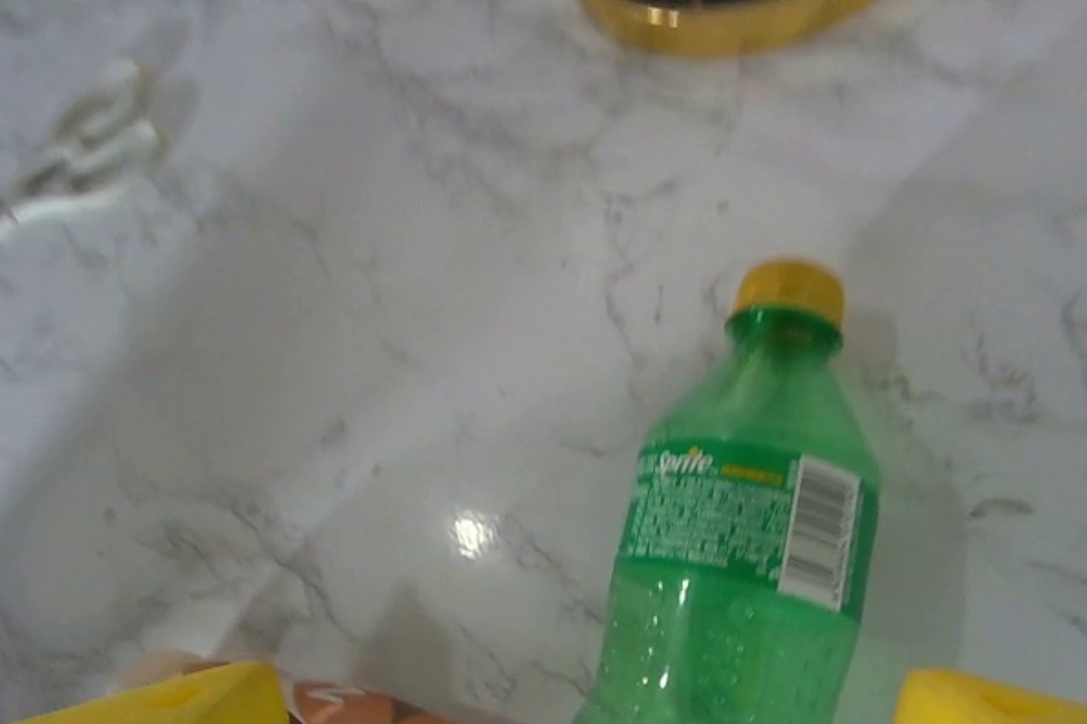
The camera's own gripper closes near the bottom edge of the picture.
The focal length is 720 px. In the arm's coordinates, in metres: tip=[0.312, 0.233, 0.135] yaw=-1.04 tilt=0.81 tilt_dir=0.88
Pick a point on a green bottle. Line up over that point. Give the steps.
Green bottle: at (721, 713)
Spot straight below the gripper: (697, 690)
Offset right in the image ≈ 0.005 m
Offset up in the image ≈ -0.004 m
Image right, in the arm's axes = (cos(yaw), sin(yaw)) = (cos(-1.04), sin(-1.04)) = (0.506, -0.862)
Image up, in the arm's axes = (-sin(yaw), cos(yaw)) = (0.862, 0.506)
Move = offset right × image right + offset up × image up = 0.005 × (0.506, -0.862) + (-0.004) × (0.862, 0.506) = (-0.001, -0.006) m
New position = tip + move = (0.312, 0.233) + (-0.001, -0.006) = (0.311, 0.227) m
Distance to move = √((-0.001)² + (-0.006)²) = 0.006 m
Lined up to begin with (within 0.02 m)? 0.006 < 0.02, so yes
